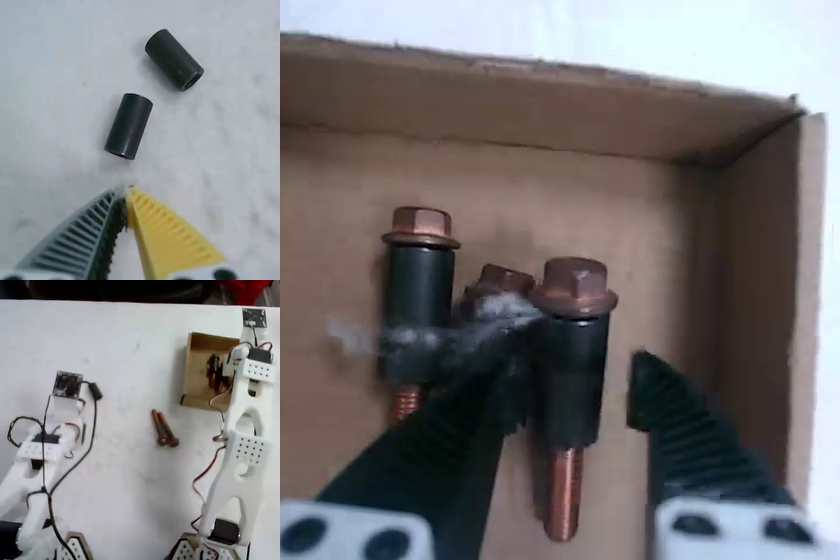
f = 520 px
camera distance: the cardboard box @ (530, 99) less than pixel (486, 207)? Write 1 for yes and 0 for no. 1
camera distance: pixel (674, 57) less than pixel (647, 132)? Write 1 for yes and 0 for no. 0
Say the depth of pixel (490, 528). Pixel (490, 528) sits about 15.0 cm away.
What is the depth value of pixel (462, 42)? It's 15.6 cm away.
